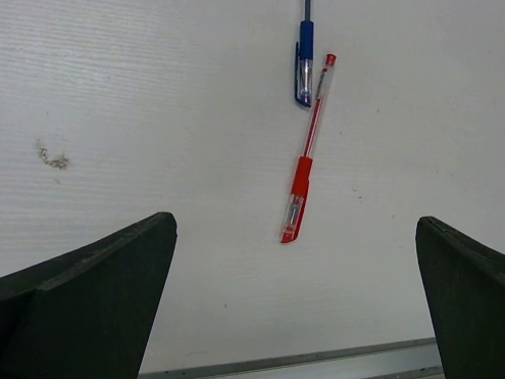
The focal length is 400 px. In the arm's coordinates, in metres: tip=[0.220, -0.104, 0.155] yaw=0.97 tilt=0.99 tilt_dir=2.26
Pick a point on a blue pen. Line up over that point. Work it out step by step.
Blue pen: at (304, 53)
Where the gripper would land: (221, 209)
Offset right in the picture ≈ 0.057 m
Offset up in the picture ≈ 0.117 m
Picture right, in the arm's axes = (cos(yaw), sin(yaw)) = (cos(0.97), sin(0.97)) = (0.565, 0.825)
Picture up, in the arm's axes = (-sin(yaw), cos(yaw)) = (-0.825, 0.565)
Move = offset right · picture right + offset up · picture up = 0.057 · (0.565, 0.825) + 0.117 · (-0.825, 0.565) = (-0.064, 0.113) m
New position = tip + move = (0.220, -0.104) + (-0.064, 0.113) = (0.156, 0.009) m
Length of the move = √((-0.064)² + 0.113²) = 0.130 m
Already lined up (within 0.02 m)? 0.130 ≥ 0.02, so no
